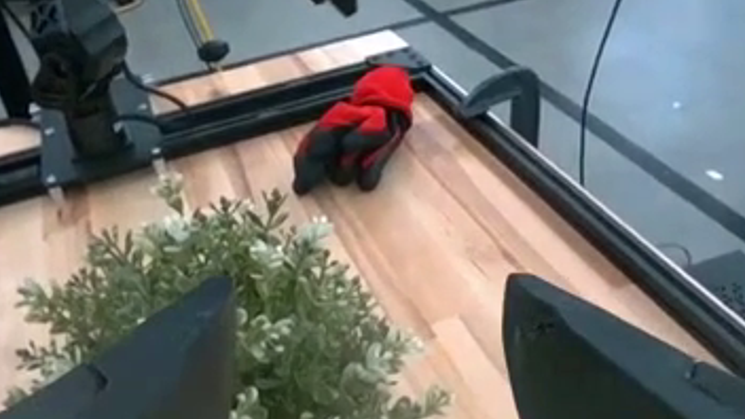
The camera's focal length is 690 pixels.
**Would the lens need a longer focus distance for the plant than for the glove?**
no

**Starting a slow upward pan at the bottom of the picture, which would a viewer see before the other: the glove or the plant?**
the plant

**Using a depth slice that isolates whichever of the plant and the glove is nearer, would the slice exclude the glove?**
yes

